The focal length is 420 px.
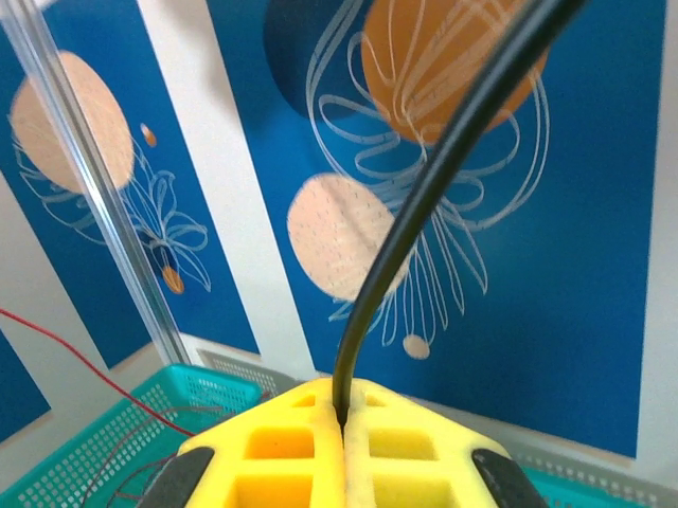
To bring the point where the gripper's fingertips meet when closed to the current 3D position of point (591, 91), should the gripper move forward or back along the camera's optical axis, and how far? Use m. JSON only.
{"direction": "forward", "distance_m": 0.209}

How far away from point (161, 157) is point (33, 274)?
30.9cm

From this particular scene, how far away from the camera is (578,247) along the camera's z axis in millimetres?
356

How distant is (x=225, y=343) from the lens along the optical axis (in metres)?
0.792

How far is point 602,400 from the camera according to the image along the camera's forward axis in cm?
40.5

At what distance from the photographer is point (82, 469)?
67.0 cm

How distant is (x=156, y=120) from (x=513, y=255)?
52.4cm

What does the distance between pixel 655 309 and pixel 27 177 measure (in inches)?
34.14

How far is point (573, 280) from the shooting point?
0.371 m

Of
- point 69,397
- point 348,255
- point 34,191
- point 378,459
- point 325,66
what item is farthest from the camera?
point 69,397

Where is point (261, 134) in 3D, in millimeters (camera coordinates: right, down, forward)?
(-92, -145, 507)

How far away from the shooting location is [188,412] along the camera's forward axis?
811 mm

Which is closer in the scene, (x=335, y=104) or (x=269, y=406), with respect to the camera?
(x=269, y=406)

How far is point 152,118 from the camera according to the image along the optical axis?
614mm

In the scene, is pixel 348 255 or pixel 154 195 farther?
pixel 154 195

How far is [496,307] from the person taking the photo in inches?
16.81

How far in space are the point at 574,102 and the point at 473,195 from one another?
0.111 meters

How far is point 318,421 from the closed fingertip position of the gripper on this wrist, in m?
0.022

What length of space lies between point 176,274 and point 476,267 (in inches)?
22.39

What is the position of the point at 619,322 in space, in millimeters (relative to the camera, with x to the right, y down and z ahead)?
(249, 60, 364)

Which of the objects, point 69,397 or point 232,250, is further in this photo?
point 69,397

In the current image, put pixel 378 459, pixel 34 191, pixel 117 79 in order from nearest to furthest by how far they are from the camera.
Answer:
1. pixel 378 459
2. pixel 117 79
3. pixel 34 191

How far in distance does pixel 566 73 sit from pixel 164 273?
728mm

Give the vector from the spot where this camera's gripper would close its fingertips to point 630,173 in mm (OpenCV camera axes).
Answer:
(221, -95, 218)

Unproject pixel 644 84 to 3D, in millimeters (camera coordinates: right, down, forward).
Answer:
(213, -118, 285)

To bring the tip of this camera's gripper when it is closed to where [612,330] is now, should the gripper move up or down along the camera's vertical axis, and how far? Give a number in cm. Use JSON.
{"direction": "down", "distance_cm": 3.5}

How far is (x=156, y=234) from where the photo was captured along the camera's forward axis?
0.755 metres
